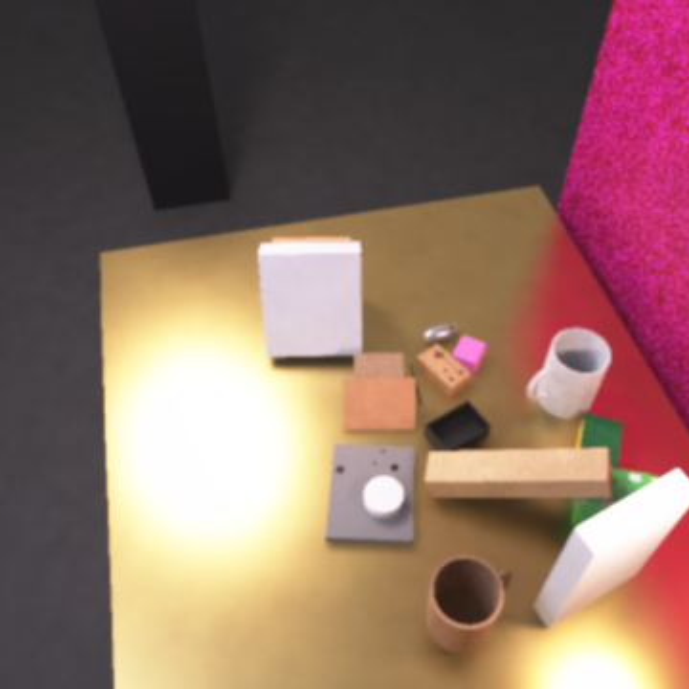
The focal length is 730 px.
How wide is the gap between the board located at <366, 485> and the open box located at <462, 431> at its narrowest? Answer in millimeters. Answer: roughly 28 mm
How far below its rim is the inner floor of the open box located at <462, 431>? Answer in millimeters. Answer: roughly 27 mm
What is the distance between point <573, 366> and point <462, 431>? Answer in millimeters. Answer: roughly 212 mm
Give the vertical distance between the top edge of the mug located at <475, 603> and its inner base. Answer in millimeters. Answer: roughly 95 mm
